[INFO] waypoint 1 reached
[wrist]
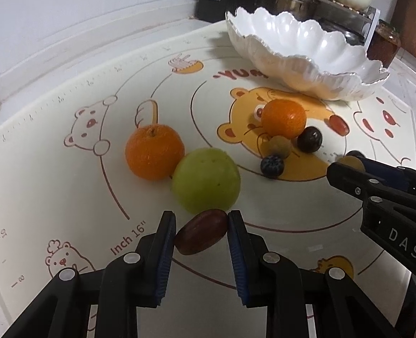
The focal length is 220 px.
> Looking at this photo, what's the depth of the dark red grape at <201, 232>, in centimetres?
11.3
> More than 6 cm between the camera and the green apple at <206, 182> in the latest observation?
Yep
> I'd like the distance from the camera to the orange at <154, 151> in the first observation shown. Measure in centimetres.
15.5
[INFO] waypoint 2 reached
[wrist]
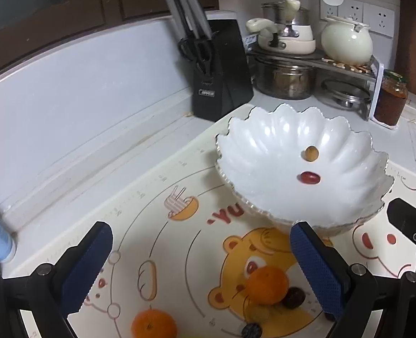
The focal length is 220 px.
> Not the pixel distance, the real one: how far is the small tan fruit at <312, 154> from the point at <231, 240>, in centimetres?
21.1
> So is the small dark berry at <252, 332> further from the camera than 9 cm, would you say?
Yep
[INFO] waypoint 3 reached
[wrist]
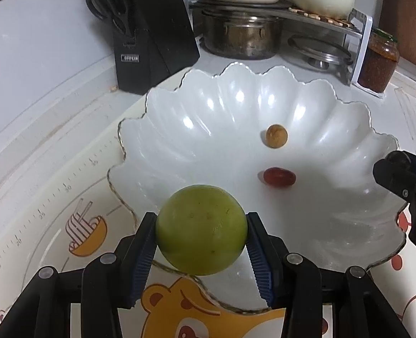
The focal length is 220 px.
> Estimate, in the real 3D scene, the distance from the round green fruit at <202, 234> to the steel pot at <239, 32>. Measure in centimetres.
45.0
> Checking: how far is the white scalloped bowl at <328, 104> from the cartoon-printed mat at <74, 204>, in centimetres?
33.8
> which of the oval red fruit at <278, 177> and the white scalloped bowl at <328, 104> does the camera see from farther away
white scalloped bowl
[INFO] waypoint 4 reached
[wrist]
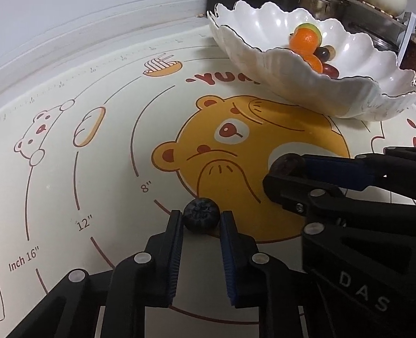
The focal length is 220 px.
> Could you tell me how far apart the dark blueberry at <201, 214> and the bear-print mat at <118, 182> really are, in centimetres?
6.8
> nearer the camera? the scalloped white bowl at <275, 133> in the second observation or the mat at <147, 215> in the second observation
mat
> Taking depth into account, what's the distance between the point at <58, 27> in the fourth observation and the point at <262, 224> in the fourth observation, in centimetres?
43.8
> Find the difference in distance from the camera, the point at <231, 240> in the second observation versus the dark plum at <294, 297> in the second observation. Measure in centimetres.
8.8
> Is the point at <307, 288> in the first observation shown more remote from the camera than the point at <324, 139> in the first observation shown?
Nope
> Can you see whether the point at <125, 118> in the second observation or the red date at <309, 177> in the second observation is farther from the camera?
point at <125, 118> in the second observation
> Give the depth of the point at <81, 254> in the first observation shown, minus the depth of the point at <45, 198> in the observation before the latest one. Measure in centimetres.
-8.6
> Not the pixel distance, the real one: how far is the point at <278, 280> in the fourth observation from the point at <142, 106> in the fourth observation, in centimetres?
18.9
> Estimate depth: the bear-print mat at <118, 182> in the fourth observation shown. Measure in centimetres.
14.9
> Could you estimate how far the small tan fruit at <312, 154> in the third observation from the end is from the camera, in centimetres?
36.0
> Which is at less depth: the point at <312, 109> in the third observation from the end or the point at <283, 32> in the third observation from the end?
point at <312, 109> in the third observation from the end
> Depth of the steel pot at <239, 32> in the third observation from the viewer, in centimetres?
40.2
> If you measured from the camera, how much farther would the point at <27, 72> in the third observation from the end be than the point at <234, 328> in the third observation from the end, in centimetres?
4.4
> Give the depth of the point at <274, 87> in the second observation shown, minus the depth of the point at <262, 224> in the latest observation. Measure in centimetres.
45.2
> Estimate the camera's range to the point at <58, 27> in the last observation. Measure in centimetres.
26.5
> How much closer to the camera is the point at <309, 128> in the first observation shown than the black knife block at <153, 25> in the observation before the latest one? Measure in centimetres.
7.2
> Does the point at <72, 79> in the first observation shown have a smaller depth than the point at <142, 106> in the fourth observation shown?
Nope
